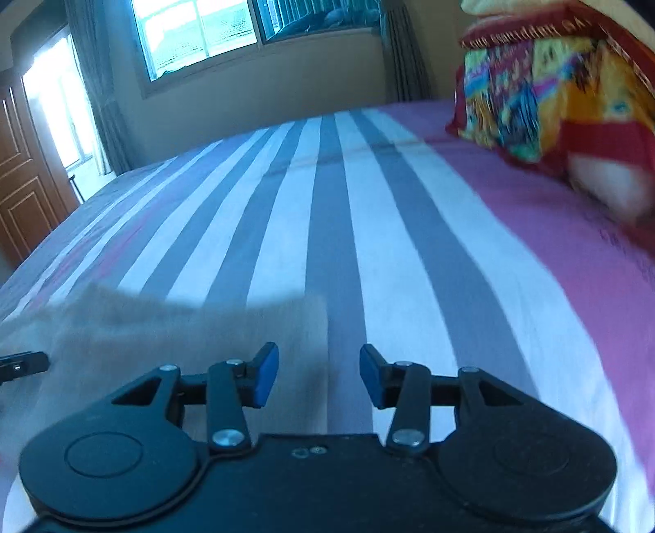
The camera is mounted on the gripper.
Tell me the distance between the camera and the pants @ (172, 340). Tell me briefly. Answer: 0.231 metres, roughly.
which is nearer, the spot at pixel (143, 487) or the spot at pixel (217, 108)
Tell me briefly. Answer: the spot at pixel (143, 487)
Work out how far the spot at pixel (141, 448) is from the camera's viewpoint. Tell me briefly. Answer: That's 0.049 metres.
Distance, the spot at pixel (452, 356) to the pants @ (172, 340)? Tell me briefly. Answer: Estimated: 0.217 metres.
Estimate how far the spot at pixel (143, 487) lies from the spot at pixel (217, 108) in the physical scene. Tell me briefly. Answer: About 2.100 metres, straight-line.
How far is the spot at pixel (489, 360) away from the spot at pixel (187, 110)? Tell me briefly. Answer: Close to 2.132 metres.
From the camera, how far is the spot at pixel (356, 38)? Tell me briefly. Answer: It's about 1.464 metres away.
